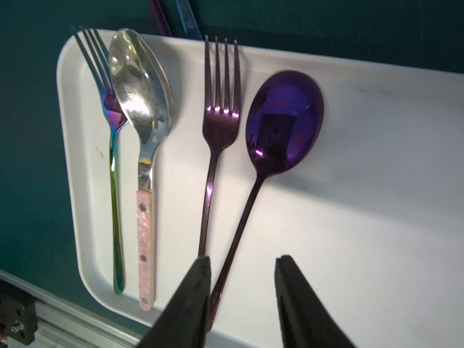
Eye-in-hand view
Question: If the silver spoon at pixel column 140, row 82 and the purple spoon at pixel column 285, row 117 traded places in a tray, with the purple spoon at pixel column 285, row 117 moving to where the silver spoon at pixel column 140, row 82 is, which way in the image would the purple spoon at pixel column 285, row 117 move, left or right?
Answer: Left.

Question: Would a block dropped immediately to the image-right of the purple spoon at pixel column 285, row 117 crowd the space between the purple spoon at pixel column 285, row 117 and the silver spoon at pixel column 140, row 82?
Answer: No.

